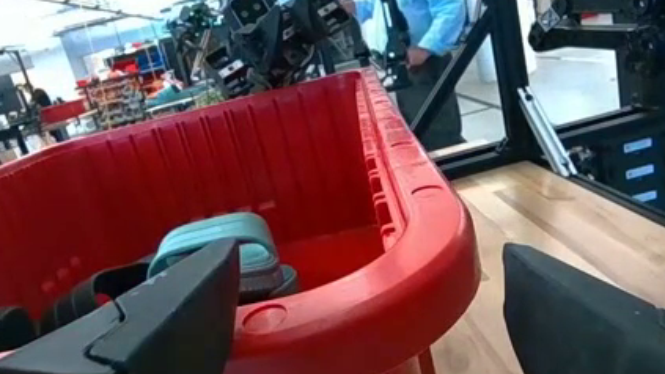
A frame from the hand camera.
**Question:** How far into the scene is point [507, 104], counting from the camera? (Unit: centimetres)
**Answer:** 78.0

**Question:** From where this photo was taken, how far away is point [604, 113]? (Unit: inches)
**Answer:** 34.2

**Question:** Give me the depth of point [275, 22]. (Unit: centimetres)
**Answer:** 57.2

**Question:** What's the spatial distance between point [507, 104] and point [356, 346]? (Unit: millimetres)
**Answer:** 740

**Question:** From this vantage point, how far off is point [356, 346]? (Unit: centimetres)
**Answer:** 10.7

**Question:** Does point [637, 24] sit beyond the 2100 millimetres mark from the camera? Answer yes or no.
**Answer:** no

